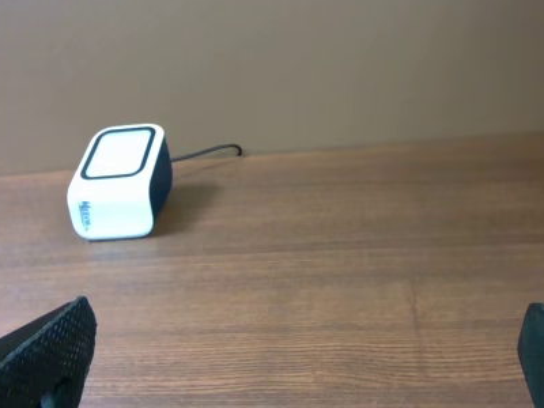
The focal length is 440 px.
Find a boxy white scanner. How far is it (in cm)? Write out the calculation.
Location: (123, 178)
Edges: (70, 186), (171, 178)
Apparent size = sqrt((171 - 70)^2 + (186 - 178)^2) = 101 px
True size ≈ 10.8 cm
Depth = focal length * true size / apparent size = 440 * 10.8 / 101 = 47.0 cm
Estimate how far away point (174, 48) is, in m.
0.58
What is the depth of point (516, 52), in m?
0.57
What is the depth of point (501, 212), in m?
0.45
